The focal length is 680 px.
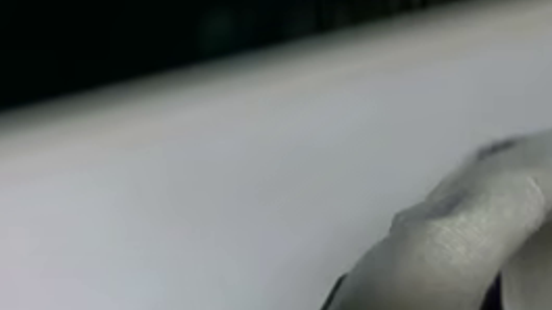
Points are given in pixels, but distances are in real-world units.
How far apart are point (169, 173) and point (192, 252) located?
92mm

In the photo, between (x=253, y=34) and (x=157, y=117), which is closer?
(x=157, y=117)

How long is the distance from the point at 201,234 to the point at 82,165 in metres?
0.140

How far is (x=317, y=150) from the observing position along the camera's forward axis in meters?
0.752

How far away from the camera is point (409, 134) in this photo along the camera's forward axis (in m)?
0.788

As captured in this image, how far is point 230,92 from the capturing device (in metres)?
0.704

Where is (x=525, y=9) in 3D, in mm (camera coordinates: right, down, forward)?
(311, -180, 794)

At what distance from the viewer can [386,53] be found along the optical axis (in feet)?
2.441

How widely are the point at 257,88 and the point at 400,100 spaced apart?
6.76 inches

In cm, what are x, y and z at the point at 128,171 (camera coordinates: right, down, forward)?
(-13.7, 1.3, 68.8)

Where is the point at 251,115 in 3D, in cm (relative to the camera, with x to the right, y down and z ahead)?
(-2.3, -4.2, 71.2)

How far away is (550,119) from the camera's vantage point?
0.861 metres

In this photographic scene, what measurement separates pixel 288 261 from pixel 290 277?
2.1 cm

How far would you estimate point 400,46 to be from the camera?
0.748 metres

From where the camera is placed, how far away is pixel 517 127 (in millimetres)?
847

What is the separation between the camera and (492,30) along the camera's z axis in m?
0.782

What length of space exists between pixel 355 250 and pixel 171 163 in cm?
24.8

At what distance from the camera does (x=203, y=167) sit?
712 mm

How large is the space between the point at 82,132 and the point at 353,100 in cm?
27.6
